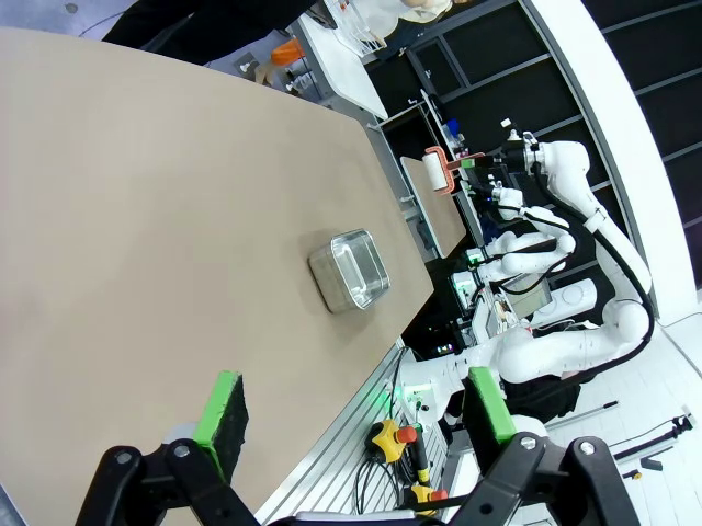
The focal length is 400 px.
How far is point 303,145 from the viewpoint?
0.79 meters

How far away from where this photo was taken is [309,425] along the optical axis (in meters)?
0.49

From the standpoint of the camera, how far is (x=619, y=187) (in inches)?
133.65

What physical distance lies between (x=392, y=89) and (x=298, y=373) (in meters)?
4.14

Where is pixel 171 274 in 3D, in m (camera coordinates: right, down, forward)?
(-0.189, 0.005, 0.394)

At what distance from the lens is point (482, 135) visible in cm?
381.9

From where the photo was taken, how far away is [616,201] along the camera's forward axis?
349.1 cm

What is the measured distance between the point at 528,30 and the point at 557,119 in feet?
3.32

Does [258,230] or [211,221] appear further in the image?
[258,230]

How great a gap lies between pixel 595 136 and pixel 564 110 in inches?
16.39

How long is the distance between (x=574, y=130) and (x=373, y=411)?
3.79m

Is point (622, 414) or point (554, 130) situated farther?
point (554, 130)

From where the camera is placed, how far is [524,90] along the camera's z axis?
352.3cm

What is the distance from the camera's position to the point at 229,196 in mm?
526

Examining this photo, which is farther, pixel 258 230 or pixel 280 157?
pixel 280 157

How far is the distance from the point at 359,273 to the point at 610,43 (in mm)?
4223

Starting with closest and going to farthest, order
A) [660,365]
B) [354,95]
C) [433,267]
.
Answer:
1. [354,95]
2. [433,267]
3. [660,365]

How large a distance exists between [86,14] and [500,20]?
380.0 cm

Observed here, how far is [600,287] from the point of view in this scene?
3953 millimetres

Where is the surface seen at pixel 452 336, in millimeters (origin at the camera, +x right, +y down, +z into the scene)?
(652, 430, 2454)

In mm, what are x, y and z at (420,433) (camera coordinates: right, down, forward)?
(190, 442, 1001)

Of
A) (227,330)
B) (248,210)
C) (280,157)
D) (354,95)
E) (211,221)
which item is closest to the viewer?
(227,330)

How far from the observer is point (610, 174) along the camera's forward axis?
11.212ft
